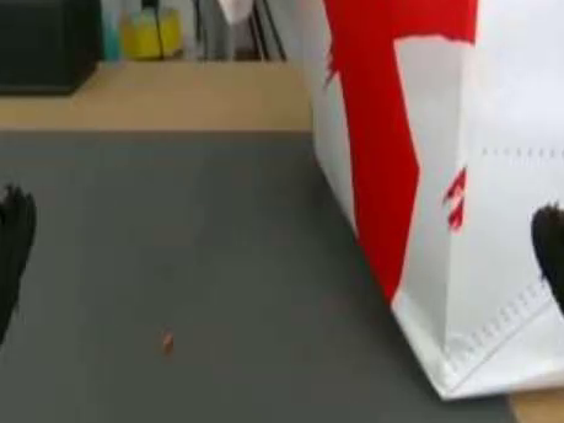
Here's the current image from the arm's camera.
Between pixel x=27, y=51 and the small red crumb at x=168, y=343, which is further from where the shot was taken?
Pixel x=27, y=51
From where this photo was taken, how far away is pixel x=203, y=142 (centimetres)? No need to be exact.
61 cm
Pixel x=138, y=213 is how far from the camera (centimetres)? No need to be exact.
48 cm
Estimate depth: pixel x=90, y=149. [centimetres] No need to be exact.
58 cm
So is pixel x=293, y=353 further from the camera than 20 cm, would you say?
Yes
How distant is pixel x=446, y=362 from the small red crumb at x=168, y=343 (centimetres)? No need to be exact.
15 cm
